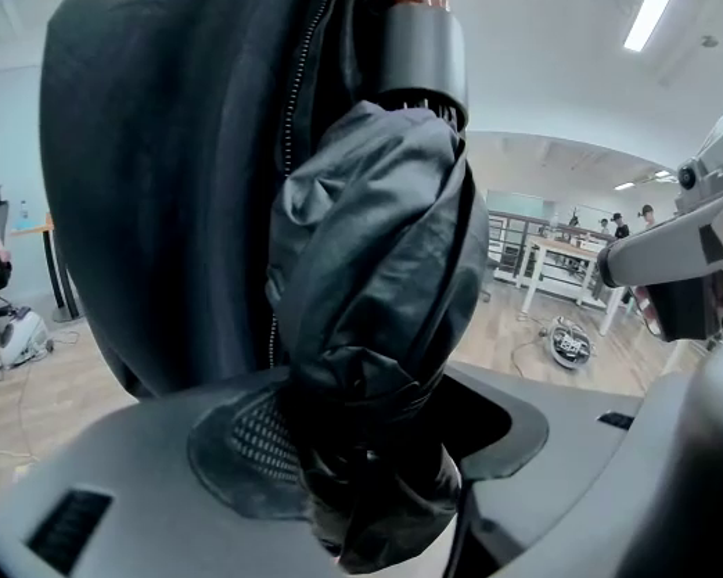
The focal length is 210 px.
<question>how far behind the folded umbrella at pixel x=374, y=262, depth-wise, is the spot at pixel x=477, y=155? Answer in millimeters.</question>
<answer>3087</answer>
<question>What is the distance between the folded umbrella at pixel x=374, y=262 and the spot at pixel x=525, y=179, measured point to point? Answer in millimeters.</question>
<answer>4361</answer>
<question>Hey, which is nearer the camera, the spot at pixel x=525, y=179 or the spot at pixel x=286, y=196?</question>
<answer>spot at pixel x=286, y=196</answer>
<question>does the spot at pixel x=286, y=269 exceed 30 millimeters in distance from the camera</question>
<answer>yes</answer>
<question>Please tell me the depth of the spot at pixel x=360, y=108 as seen from the camera. Answer in millimeters.</question>
<answer>58</answer>
<question>Next, the distance between the spot at pixel x=430, y=185 and the spot at pixel x=477, y=155. Answer in millimeters.</question>
<answer>4486</answer>
<question>Estimate the camera's range to the spot at pixel x=430, y=185. Answer in millimeters.</question>
<answer>54</answer>
